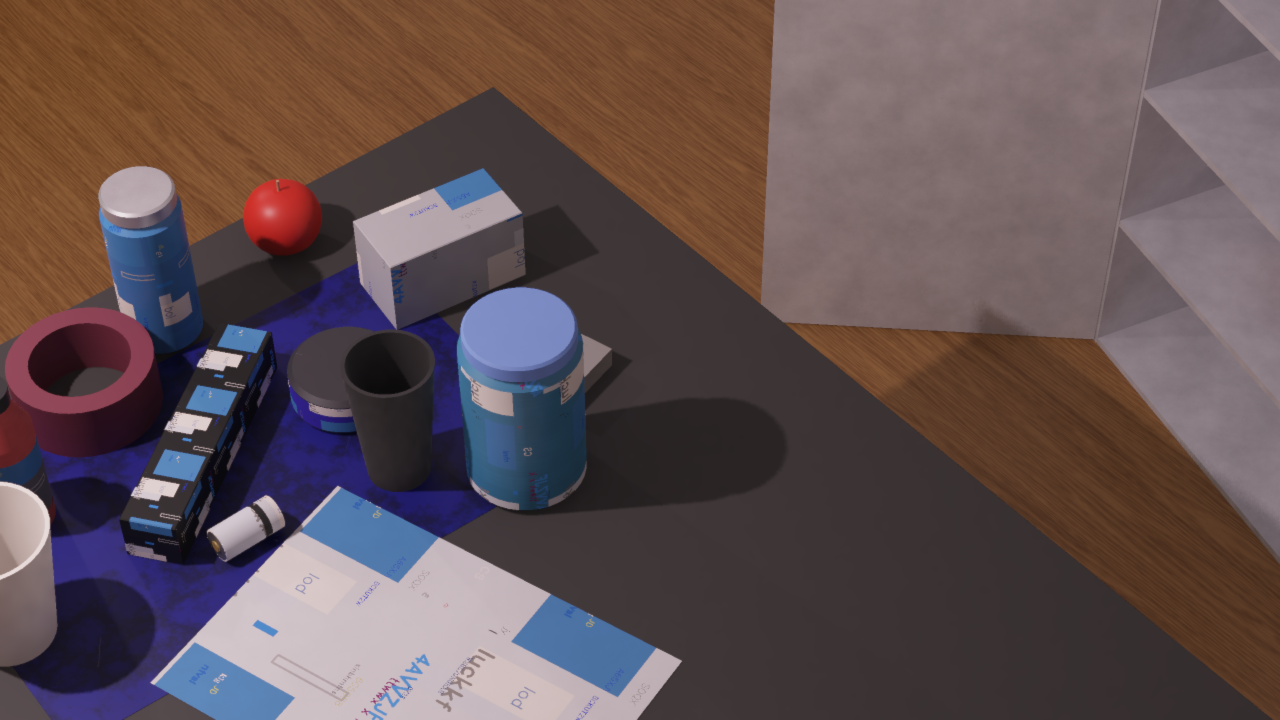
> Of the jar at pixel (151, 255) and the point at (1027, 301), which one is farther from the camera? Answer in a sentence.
Depth comparison of the point at (1027, 301) and the jar at pixel (151, 255): the farther is the point at (1027, 301).
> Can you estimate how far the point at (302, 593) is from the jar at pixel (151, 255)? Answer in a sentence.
The straight-line distance between the jar at pixel (151, 255) and the point at (302, 593) is 28 cm.
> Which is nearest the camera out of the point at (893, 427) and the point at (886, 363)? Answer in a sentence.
Of the point at (893, 427) and the point at (886, 363), the one in front from the camera's view is the point at (893, 427).
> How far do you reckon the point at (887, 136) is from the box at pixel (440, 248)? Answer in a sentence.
The distance from the point at (887, 136) to the box at pixel (440, 248) is 99 cm.
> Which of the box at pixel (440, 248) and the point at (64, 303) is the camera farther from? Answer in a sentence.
Checking the box at pixel (440, 248) against the point at (64, 303), the farther from the camera turns out to be the point at (64, 303).
